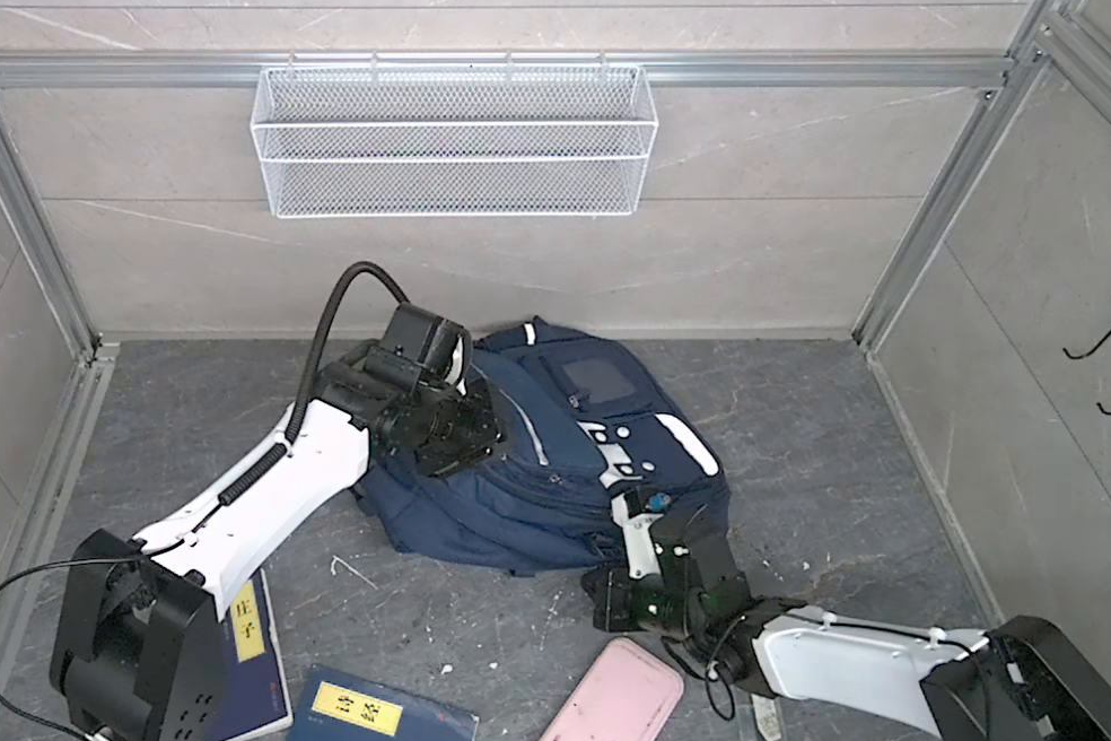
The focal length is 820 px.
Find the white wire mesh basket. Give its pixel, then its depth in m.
(375, 123), 0.938 m
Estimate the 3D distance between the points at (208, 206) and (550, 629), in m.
0.69
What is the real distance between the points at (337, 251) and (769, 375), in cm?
64.7
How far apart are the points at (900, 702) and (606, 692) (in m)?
0.36
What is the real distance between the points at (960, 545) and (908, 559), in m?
0.12
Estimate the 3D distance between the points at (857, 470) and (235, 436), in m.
0.83
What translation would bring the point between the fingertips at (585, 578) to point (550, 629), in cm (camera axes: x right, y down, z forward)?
-3.9, 5.9, 0.4
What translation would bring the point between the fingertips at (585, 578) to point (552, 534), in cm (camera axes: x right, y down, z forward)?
-4.4, -5.7, -4.7
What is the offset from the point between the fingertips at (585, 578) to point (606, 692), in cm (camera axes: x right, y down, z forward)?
1.0, 10.5, -6.9
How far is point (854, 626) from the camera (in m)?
0.59
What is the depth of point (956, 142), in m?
1.02
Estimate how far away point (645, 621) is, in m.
0.81
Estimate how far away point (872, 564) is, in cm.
99.6
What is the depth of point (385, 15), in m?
0.90
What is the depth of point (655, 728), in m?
0.85
